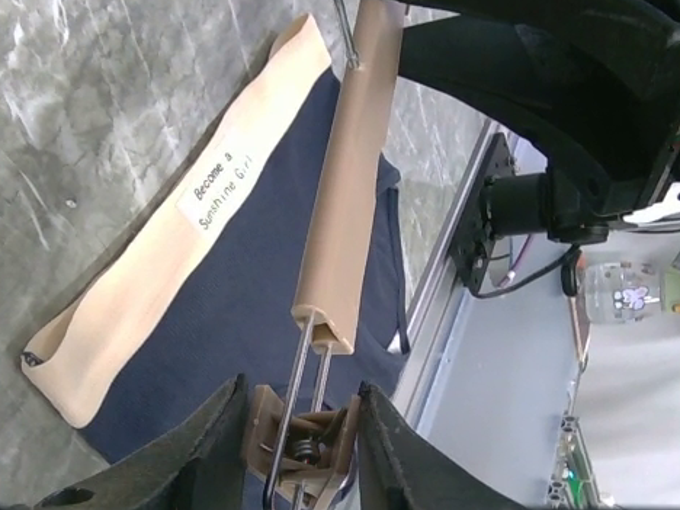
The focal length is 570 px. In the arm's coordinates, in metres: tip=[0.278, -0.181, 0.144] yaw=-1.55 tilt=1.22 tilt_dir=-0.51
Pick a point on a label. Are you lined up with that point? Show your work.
Label: at (221, 182)
Spot straight below the gripper: (67, 381)
Error right in the image ≈ 0.085 m
Error up in the image ≈ 0.103 m
Image right, in the arm's axes = (cos(yaw), sin(yaw)) = (cos(-1.55), sin(-1.55)) = (0.021, -1.000)
Image up, in the arm's axes = (-sin(yaw), cos(yaw)) = (1.000, 0.021)
Move = error right * image right + error up * image up = 0.085 * (0.021, -1.000) + 0.103 * (1.000, 0.021) = (0.105, -0.083) m
Target = tip + move = (0.278, -0.181) + (0.105, -0.083) = (0.383, -0.264) m
Distance to move = sqrt(0.105^2 + (-0.083)^2) = 0.134 m
Lined up (within 0.02 m)? 0.134 >= 0.02, so no
